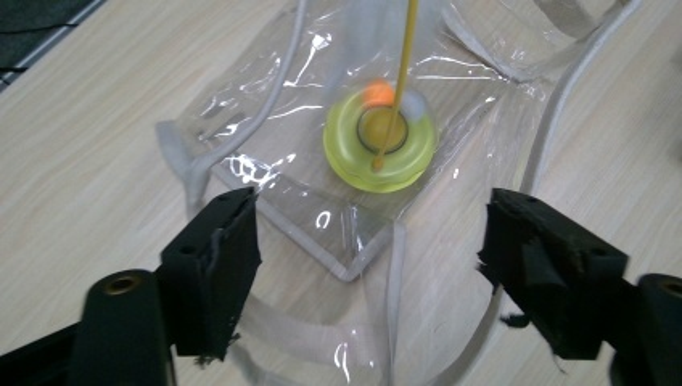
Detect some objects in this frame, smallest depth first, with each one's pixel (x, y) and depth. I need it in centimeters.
- yellow-green yo-yo: [354, 132], 26.7 cm
- clear plastic bag: [322, 309], 28.8 cm

